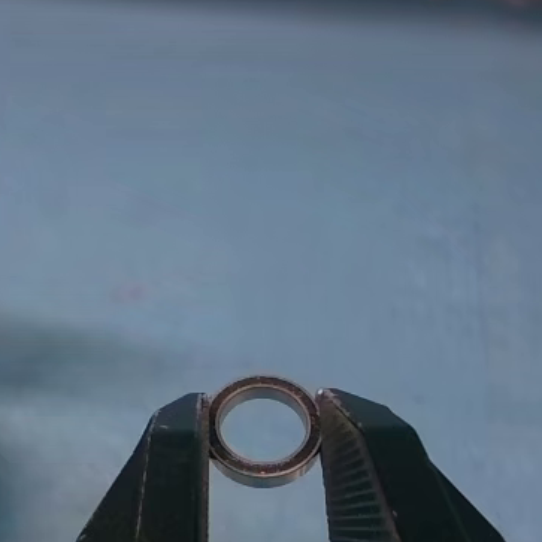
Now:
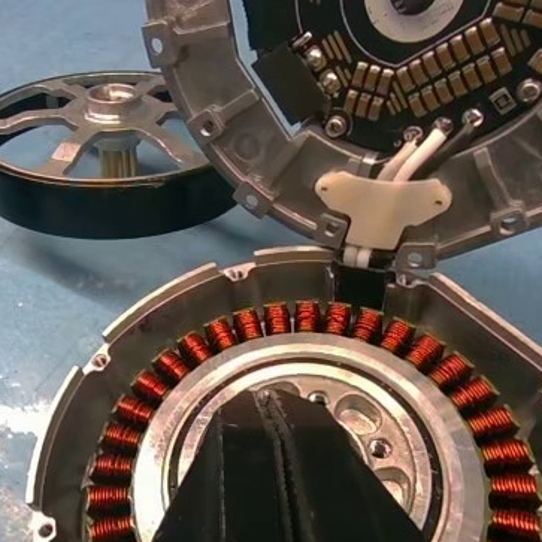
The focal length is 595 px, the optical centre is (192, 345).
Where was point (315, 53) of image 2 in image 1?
out of view
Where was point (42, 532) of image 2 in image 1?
out of view
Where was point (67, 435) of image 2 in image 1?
out of view
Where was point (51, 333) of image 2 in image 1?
out of view
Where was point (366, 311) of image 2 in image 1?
out of view
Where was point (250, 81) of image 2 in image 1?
out of view
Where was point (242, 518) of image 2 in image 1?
out of view
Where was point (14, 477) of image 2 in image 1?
out of view
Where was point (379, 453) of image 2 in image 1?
out of view
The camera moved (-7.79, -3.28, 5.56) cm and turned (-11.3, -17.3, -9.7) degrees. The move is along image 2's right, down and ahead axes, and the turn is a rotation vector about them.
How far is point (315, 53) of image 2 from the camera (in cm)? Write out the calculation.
Match in image 1: out of view, so can't triangulate
Depth ≈ 10.8 cm
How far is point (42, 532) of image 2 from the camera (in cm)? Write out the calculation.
Match in image 1: out of view, so can't triangulate
Depth ≈ 10.5 cm
